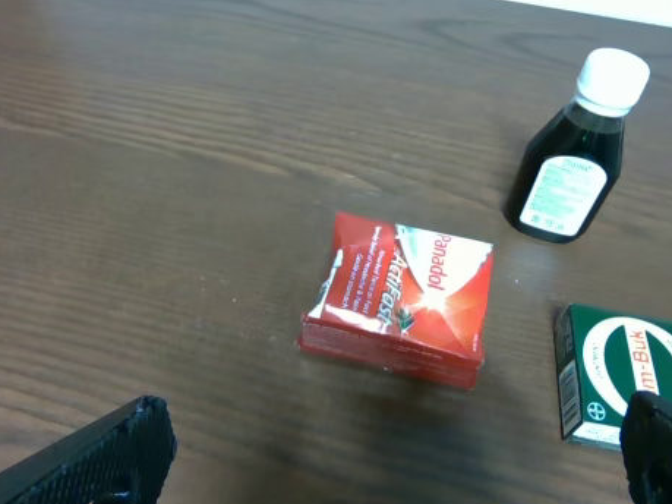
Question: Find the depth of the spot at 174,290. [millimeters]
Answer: Around 261mm.

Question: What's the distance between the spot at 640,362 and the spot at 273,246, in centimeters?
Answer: About 19.9cm apart.

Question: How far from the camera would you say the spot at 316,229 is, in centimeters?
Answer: 29.0cm.

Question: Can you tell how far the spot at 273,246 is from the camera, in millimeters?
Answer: It's about 281mm away.

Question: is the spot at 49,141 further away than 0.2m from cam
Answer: yes

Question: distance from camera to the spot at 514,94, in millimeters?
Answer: It's 393mm away.

